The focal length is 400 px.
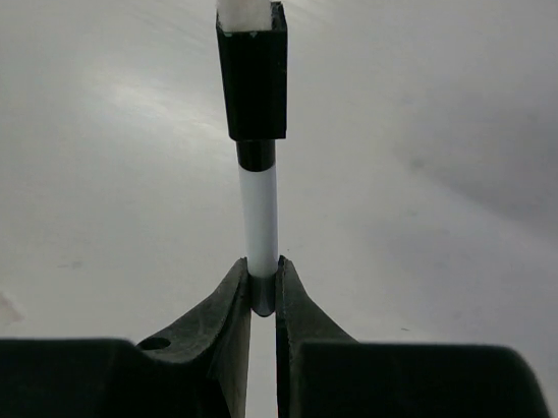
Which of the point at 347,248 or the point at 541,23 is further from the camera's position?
the point at 347,248

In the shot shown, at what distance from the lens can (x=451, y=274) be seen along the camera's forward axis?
0.24 metres

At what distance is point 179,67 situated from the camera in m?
0.24

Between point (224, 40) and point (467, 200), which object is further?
point (467, 200)

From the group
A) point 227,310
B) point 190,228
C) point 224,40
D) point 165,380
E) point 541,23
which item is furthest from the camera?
point 190,228

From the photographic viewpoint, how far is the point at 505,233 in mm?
224

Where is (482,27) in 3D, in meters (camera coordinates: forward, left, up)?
(0.193, -0.098, 0.087)

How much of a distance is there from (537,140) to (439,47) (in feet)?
0.23

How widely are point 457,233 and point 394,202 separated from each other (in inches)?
1.59

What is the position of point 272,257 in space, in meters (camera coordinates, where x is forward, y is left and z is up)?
(0.121, 0.002, -0.015)

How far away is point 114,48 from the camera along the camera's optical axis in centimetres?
24.8

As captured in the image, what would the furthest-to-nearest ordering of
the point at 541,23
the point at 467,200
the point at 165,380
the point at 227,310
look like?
the point at 467,200 → the point at 541,23 → the point at 227,310 → the point at 165,380

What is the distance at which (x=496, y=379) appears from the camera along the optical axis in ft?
0.10

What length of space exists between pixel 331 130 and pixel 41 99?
0.664 ft

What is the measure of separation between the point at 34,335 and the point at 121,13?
1.005ft

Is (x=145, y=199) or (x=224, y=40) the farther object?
(x=145, y=199)

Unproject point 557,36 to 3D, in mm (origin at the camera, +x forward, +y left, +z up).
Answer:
(186, -130, 81)

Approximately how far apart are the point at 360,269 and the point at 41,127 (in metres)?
0.24

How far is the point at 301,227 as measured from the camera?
10.11 inches

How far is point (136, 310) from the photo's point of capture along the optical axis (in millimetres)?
325

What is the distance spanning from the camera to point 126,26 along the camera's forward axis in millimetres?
241

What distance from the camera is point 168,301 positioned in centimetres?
31.1

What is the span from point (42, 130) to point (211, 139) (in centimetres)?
13.2
